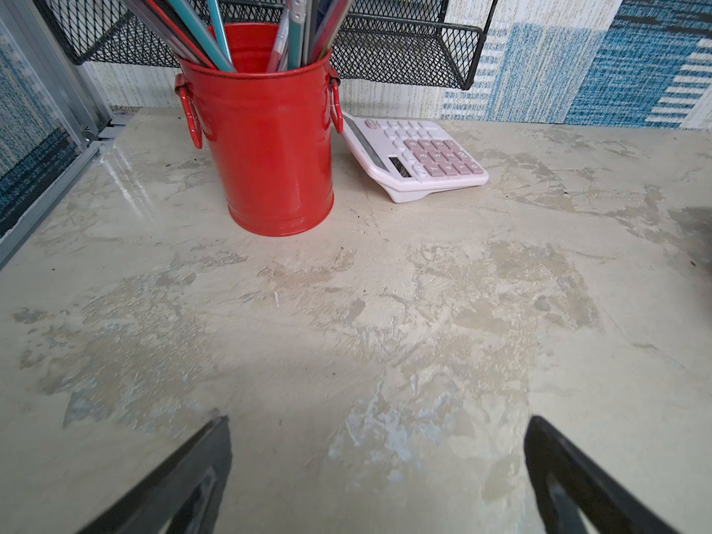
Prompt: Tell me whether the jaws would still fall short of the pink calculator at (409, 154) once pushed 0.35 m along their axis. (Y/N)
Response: N.

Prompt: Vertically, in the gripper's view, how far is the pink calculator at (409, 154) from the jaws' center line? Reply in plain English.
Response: 0.042 m up in the tool frame.

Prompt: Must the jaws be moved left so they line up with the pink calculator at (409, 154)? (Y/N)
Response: N.

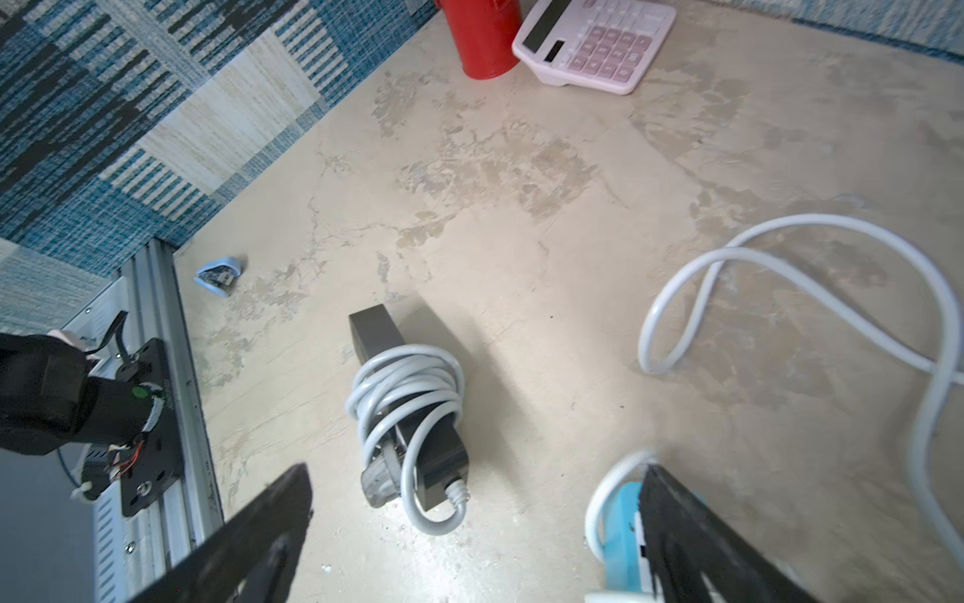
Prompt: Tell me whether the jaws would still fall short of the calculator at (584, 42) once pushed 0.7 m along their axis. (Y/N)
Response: N.

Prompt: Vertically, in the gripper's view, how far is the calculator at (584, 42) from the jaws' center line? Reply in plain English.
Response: 0.157 m up in the tool frame.

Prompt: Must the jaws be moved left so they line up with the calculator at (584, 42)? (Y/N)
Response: N.

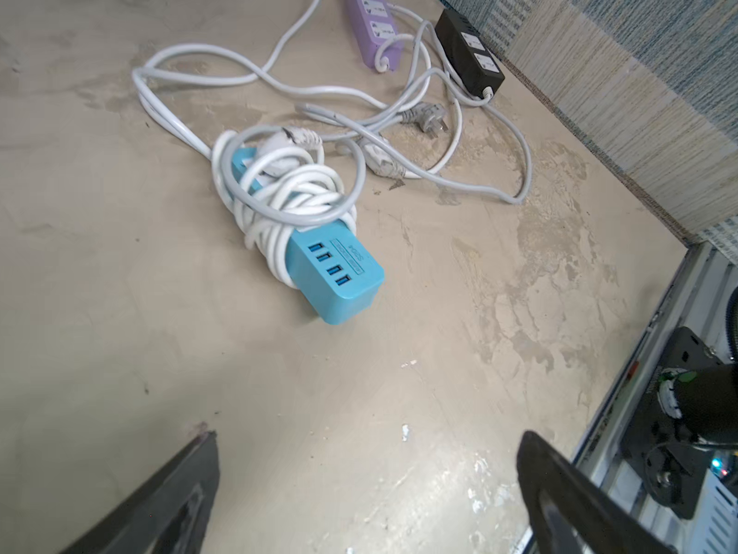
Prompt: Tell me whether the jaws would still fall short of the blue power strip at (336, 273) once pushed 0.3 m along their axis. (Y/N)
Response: N.

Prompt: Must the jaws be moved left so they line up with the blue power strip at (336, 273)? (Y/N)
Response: Y.

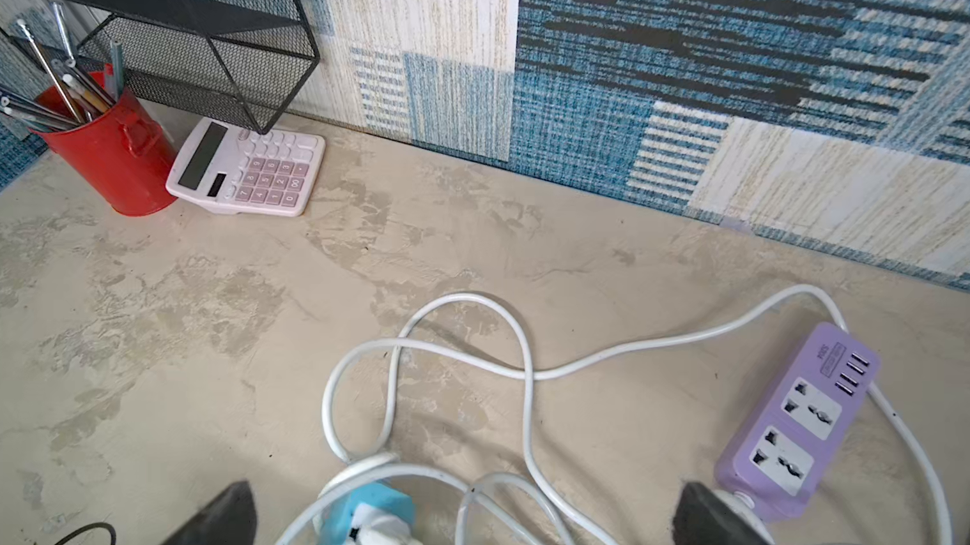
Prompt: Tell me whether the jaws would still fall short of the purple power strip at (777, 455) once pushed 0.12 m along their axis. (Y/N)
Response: Y.

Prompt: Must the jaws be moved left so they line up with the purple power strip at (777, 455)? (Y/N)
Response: N.

